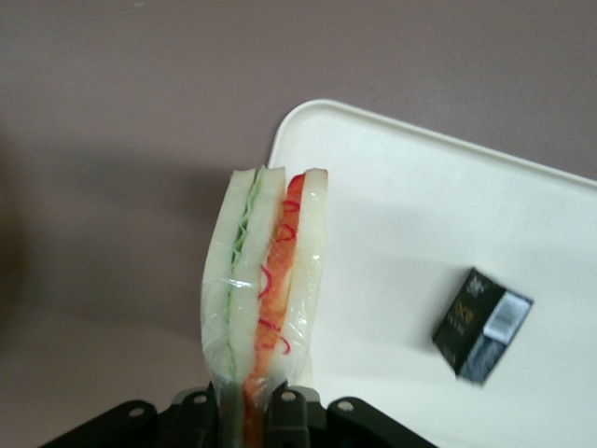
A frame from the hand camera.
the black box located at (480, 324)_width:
0.05m
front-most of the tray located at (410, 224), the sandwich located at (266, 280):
the sandwich
